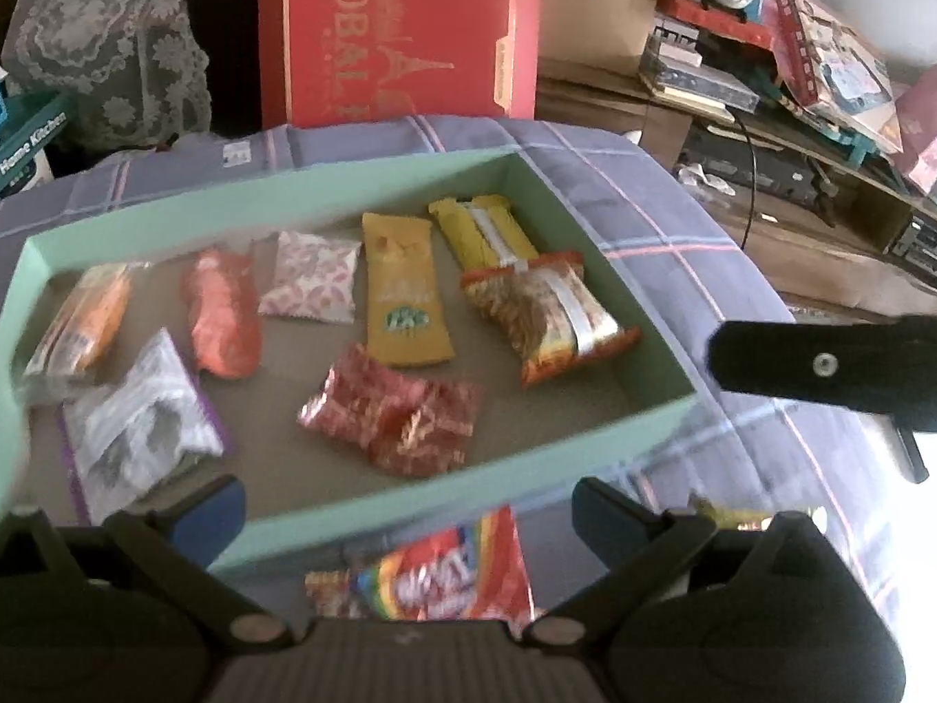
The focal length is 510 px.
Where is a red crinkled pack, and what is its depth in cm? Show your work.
Pixel: (394, 414)
Opposite edges: (320, 389), (469, 443)
Apparent size = √((469 − 320)² + (443 − 389)²) = 158 px
True size ≈ 8.4 cm
Distance from the camera = focal length × true size ÷ apparent size = 510 × 8.4 ÷ 158 = 27.1 cm
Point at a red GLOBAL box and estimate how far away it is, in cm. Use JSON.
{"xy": [401, 18], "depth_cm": 51.0}
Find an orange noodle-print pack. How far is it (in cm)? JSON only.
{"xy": [553, 318], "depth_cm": 26.5}
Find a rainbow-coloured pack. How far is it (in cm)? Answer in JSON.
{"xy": [449, 576], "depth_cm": 21.6}
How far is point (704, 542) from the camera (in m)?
0.076
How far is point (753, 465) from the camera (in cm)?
27.4
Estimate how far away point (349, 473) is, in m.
0.262
